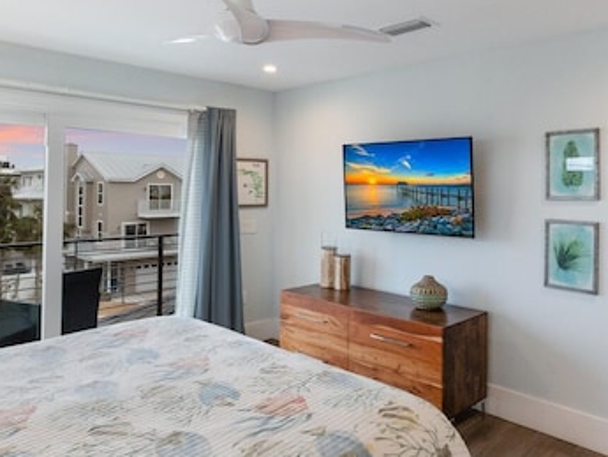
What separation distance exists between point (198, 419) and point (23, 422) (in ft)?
1.68

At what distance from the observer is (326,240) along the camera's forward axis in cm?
443

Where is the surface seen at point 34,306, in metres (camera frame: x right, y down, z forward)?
(-1.80, 0.51, 3.90)

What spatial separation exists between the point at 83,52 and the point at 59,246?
1.34 m

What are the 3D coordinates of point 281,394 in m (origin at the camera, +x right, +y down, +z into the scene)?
(-0.06, 0.57, 1.87)

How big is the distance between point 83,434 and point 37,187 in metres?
2.58

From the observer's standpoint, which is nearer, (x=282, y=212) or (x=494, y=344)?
(x=494, y=344)

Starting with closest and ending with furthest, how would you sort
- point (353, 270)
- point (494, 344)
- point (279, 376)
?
point (279, 376) < point (494, 344) < point (353, 270)

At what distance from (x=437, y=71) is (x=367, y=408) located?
8.40ft

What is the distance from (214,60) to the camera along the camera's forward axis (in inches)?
150

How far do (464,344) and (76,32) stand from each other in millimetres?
3011

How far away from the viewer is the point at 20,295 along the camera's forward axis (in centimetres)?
390

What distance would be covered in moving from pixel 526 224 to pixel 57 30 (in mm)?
3073

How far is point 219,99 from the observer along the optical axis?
4530mm

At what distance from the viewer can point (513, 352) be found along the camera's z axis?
10.3 feet

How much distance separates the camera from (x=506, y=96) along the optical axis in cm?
308

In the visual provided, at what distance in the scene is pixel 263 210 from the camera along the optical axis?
16.2ft

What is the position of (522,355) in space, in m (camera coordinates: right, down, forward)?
(1.38, 0.79, 3.10)

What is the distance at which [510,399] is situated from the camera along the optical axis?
318cm

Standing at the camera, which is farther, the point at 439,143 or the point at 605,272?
the point at 439,143

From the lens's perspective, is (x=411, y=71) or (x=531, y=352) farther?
(x=411, y=71)

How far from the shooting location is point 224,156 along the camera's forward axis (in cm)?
444

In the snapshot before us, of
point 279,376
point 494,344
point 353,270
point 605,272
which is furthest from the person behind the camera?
point 353,270
